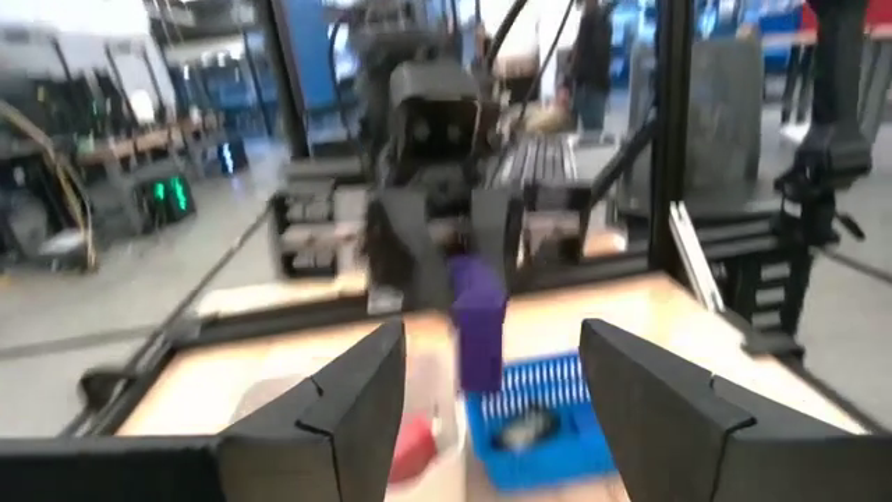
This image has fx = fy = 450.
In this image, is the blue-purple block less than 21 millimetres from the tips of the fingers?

No.

